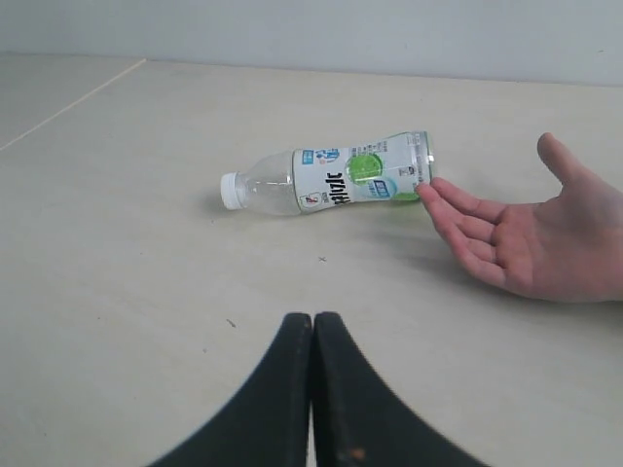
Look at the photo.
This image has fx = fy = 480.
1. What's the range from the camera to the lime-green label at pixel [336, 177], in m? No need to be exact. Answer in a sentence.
The lime-green label at pixel [336, 177] has a depth from the camera of 0.48 meters.
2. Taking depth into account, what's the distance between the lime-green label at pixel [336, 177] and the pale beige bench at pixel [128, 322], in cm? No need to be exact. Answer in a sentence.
The distance separating the lime-green label at pixel [336, 177] and the pale beige bench at pixel [128, 322] is roughly 25 centimeters.
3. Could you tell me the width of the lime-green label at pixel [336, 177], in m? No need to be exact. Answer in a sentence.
The lime-green label at pixel [336, 177] is roughly 0.06 meters across.
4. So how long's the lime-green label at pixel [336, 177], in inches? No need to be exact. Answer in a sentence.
Judging from the image, the lime-green label at pixel [336, 177] is about 5 inches long.
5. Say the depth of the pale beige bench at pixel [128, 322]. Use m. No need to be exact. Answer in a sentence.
Measured from the camera, the pale beige bench at pixel [128, 322] is 0.46 meters away.
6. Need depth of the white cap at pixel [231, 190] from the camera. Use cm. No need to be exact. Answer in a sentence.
Looking through the camera, the white cap at pixel [231, 190] is about 52 centimeters away.
